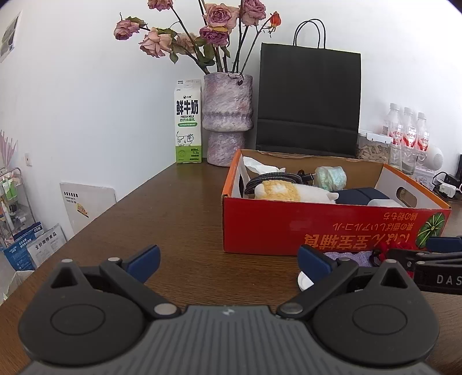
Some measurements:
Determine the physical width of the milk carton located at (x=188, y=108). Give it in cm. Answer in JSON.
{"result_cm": 7}

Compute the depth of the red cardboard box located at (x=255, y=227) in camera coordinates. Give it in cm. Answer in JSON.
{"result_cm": 22}

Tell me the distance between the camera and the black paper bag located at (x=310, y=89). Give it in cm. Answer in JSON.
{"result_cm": 45}

